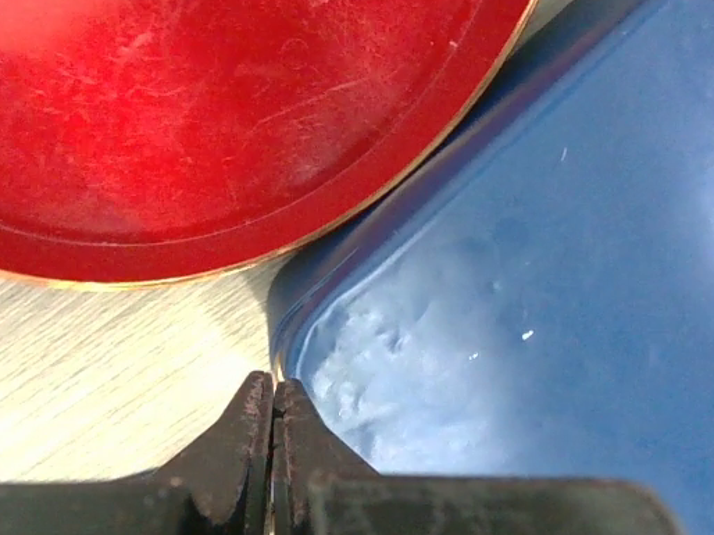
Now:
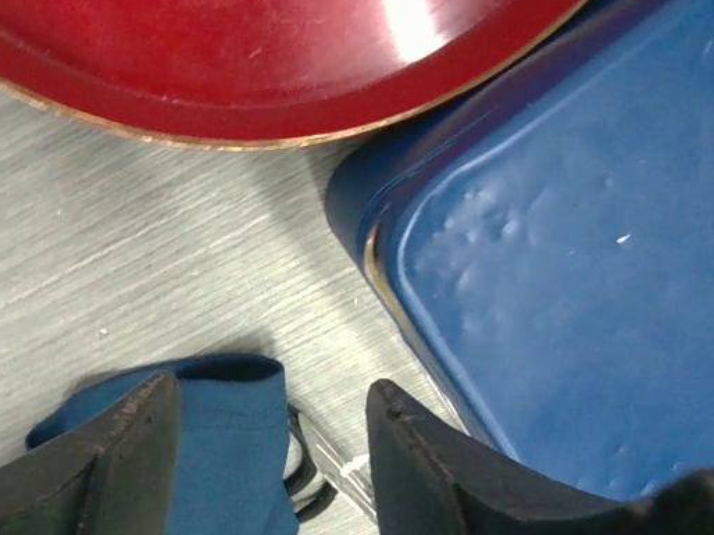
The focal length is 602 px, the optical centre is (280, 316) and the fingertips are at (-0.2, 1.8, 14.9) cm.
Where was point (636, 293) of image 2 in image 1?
[556, 383]
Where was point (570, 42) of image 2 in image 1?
[431, 169]
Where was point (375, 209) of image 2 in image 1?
[280, 333]
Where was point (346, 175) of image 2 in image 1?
[279, 289]
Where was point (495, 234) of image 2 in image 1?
[390, 349]
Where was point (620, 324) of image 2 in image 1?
[544, 416]
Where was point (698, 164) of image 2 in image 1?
[588, 258]
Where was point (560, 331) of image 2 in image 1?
[483, 431]
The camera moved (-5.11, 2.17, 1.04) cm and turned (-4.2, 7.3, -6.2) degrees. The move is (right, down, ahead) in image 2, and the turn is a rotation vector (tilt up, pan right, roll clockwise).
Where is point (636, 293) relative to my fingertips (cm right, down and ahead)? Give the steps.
In image 1: (556, 383)
Lens distortion: small
With the camera's turn undone = (556, 383) rotated by (4.2, -7.3, 6.2) degrees = (461, 360)
Disparity in x = 461 - 636 = -175 px
Pixels from centre = 461 - 280 = 181 px
Depth = (focal length × move right - pixels from centre × move ahead) / disparity = (602 × (-5.11) - 181 × 1.04) / (-175) = (-3076.22 - 188.24) / (-175) = -3264.46 / (-175) = 18.7 cm
Right of the camera = (x - centre x) × depth / focal length = (636 - 280) × 18.7 / 602 = 11.1 cm
Down from the camera = (y - centre y) × depth / focal length = (293 - 316) × 18.7 / 602 = -0.7 cm
Offset = (right, down, depth) - fingertips = (11.1, -0.7, 18.7) - (-0.2, 1.8, 14.9) = (11.3, -2.5, 3.8) cm
Would the fingertips close on that exact spot? no
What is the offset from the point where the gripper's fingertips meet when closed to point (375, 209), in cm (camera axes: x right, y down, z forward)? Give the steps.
In image 1: (280, 333)
Lens distortion: small
With the camera's turn undone = (280, 333) rotated by (4.2, -7.3, 6.2) degrees = (204, 285)
Disparity in x = 204 - 375 = -171 px
Pixels from centre = 204 - 280 = -76 px
Depth = (focal length × move right - pixels from centre × move ahead) / disparity = (602 × (-5.11) - (-76) × 1.04) / (-171) = (-3076.22 - (-79.04)) / (-171) = -2997.18 / (-171) = 17.5 cm
Right of the camera = (x - centre x) × depth / focal length = (375 - 280) × 17.5 / 602 = 2.8 cm
Down from the camera = (y - centre y) × depth / focal length = (209 - 316) × 17.5 / 602 = -3.1 cm
Offset = (right, down, depth) - fingertips = (2.8, -3.1, 17.5) - (-0.2, 1.8, 14.9) = (3.0, -4.9, 2.6) cm
Would the fingertips close on that exact spot? no
